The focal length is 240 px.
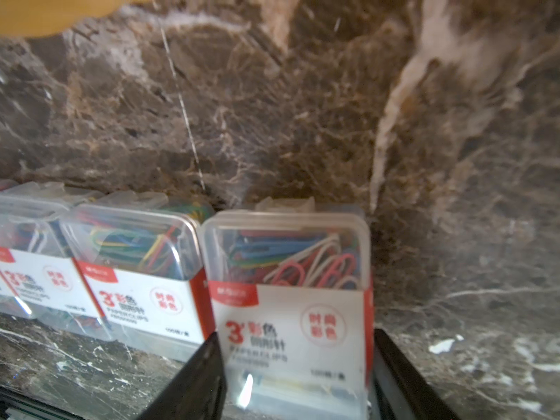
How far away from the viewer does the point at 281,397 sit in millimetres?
83

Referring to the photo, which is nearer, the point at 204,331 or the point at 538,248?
the point at 538,248

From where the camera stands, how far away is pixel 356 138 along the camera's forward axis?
2.76 inches

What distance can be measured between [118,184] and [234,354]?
0.084 m

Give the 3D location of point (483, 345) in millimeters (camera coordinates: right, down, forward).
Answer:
(83, 52, 89)

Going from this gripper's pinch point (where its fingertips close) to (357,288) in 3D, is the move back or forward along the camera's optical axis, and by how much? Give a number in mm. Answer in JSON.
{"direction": "back", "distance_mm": 30}

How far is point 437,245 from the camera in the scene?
0.252ft

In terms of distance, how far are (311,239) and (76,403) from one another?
0.377m

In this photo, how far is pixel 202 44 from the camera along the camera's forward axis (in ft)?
0.235

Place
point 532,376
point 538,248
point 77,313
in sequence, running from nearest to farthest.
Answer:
point 538,248 → point 532,376 → point 77,313

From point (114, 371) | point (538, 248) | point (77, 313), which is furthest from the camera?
point (114, 371)

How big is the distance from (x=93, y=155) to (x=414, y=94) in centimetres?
12.3

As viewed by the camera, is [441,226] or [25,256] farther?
[25,256]

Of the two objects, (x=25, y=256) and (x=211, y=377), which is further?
(x=25, y=256)

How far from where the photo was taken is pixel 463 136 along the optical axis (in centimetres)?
6.1

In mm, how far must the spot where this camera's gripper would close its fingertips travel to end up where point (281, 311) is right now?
31

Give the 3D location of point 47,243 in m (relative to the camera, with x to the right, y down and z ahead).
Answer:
(-0.092, 0.012, 0.100)

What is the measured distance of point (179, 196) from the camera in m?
0.101

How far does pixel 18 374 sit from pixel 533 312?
45.8 cm

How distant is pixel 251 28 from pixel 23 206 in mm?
112

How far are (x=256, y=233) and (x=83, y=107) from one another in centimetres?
8.4

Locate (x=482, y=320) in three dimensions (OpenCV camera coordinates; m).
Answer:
(0.078, 0.039, 0.084)

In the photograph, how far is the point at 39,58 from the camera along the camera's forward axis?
0.091 m

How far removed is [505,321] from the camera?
8.2 cm

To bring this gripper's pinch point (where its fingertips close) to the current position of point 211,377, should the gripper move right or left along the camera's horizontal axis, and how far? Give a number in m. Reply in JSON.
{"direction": "left", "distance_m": 0.030}

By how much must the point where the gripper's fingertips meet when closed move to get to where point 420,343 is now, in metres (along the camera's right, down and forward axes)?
(0.054, 0.004, 0.003)

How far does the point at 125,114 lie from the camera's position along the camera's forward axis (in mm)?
91
